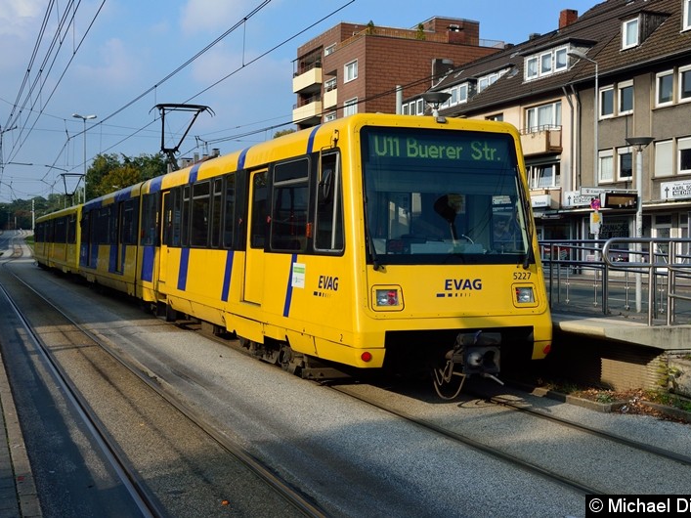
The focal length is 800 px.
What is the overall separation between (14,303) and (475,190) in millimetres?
16476

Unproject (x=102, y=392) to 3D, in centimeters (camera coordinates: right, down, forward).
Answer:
(-276, 151, 908)

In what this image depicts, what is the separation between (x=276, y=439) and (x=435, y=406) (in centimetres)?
201

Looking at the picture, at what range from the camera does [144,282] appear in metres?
16.8

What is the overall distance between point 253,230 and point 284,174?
1165 mm

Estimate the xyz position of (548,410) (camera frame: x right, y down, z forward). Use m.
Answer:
(2.02, 1.51, 7.96)

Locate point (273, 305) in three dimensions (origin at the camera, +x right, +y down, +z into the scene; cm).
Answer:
(-85, 54, 937)

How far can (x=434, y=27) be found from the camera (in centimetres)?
5676

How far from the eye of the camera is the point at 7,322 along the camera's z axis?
53.9 ft

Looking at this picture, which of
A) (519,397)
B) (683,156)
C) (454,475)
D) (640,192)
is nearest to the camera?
(454,475)

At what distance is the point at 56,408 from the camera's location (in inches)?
328

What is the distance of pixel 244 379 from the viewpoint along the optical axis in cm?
973

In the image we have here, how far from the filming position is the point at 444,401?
8.49 metres

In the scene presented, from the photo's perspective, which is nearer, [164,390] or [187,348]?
[164,390]

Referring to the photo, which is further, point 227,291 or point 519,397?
point 227,291

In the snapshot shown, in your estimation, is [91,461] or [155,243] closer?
[91,461]

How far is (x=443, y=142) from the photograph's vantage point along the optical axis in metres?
8.21

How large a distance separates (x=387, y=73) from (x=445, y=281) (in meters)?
43.5

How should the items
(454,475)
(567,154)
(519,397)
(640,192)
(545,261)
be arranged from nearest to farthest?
(454,475) < (519,397) < (545,261) < (640,192) < (567,154)

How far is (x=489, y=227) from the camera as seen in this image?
8198 millimetres

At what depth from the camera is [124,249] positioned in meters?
19.3

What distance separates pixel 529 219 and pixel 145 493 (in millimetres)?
4803

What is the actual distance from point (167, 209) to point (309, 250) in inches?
284
